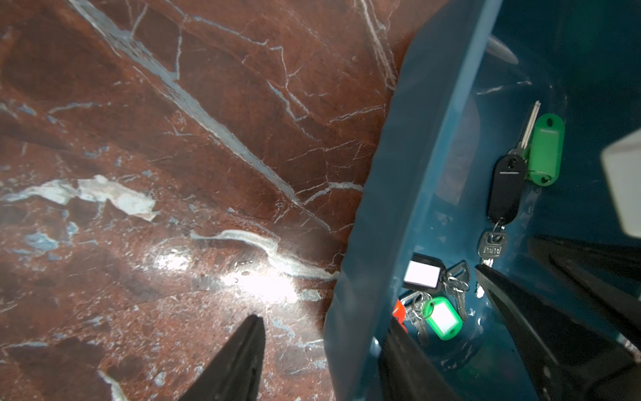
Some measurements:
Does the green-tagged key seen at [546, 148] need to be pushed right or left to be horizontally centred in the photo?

left

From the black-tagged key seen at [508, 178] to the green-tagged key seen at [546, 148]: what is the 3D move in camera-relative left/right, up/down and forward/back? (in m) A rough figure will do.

right: 0.03, up: 0.02, forward: 0.00

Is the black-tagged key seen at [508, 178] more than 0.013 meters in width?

yes

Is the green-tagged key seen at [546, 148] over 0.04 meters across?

no

